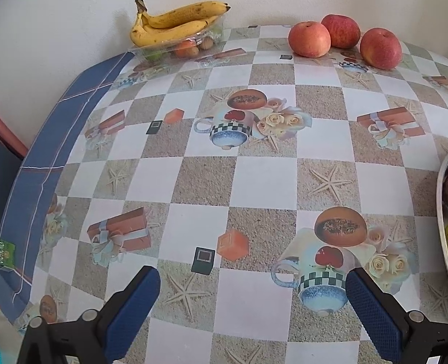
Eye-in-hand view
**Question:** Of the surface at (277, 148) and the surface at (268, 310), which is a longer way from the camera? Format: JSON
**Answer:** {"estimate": "surface at (277, 148)"}

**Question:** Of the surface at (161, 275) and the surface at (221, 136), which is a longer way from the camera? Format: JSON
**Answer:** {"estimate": "surface at (221, 136)"}

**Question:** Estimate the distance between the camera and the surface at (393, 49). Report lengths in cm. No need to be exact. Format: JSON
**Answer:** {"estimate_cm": 23}

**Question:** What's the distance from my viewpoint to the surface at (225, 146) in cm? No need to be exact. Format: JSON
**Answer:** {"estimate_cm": 25}

